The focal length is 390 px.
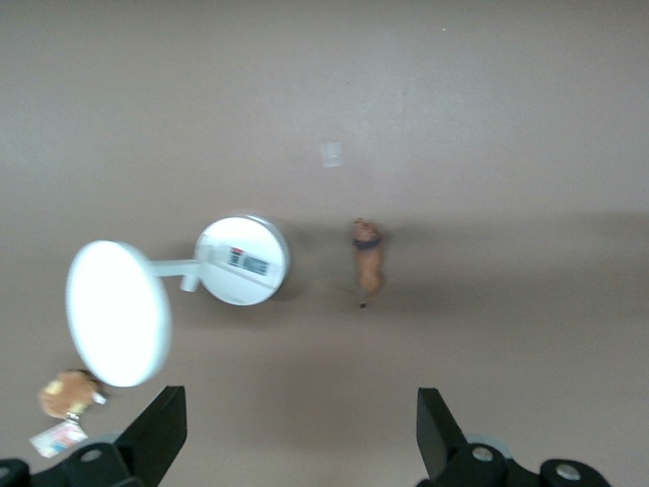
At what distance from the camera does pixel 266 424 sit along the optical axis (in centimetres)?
59.0

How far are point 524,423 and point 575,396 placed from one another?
0.251 ft

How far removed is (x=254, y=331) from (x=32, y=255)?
1.145ft

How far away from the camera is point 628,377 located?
511mm

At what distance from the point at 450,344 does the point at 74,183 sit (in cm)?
56.5

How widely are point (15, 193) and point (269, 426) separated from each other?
19.71 inches

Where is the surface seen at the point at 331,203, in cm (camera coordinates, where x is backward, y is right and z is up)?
(-50.9, 0.4, 5.7)

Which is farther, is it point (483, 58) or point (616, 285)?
point (616, 285)

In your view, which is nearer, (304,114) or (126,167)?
(304,114)

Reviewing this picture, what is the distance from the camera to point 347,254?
52.1cm

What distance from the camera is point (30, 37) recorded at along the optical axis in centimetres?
50.8

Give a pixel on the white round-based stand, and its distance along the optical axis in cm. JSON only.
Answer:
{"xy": [243, 261], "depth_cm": 51.2}

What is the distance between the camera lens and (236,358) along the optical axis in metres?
0.573

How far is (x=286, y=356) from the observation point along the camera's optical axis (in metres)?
0.562

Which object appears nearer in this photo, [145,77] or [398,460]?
[145,77]

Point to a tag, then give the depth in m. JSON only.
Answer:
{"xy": [60, 437], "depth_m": 0.635}

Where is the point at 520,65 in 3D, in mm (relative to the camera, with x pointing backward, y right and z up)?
(-450, 223, 210)

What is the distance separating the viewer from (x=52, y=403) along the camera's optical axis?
0.585 m

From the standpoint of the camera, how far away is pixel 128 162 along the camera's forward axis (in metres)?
0.529
